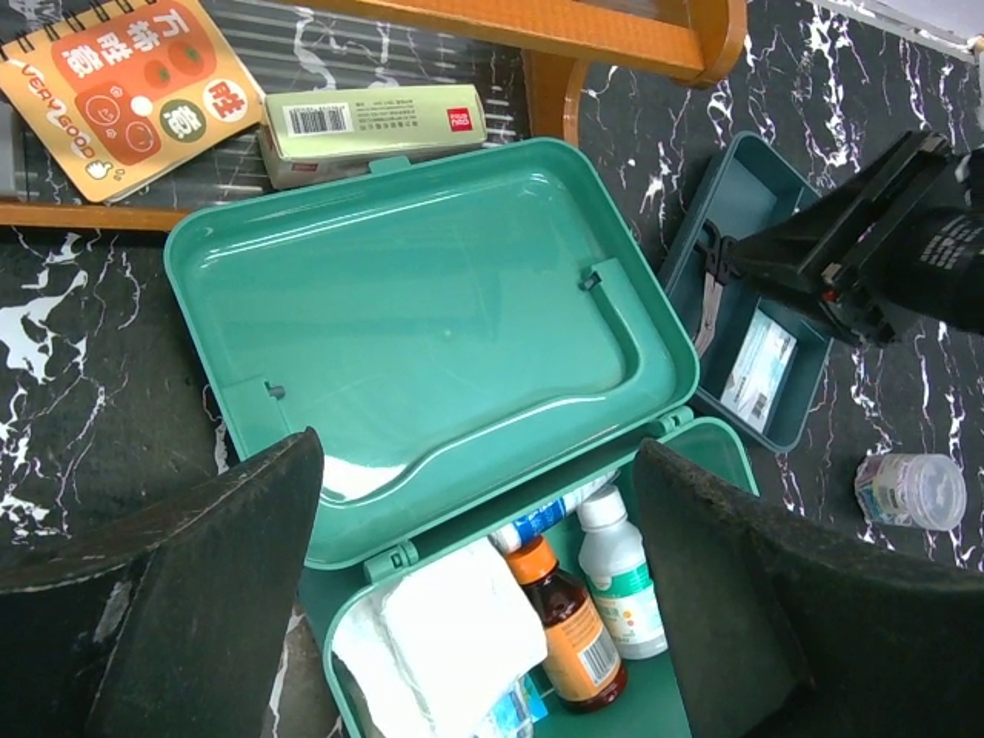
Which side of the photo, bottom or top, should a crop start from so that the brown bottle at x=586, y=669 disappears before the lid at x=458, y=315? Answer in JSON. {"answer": "bottom"}
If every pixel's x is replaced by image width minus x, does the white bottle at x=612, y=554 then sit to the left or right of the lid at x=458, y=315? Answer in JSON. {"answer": "left"}
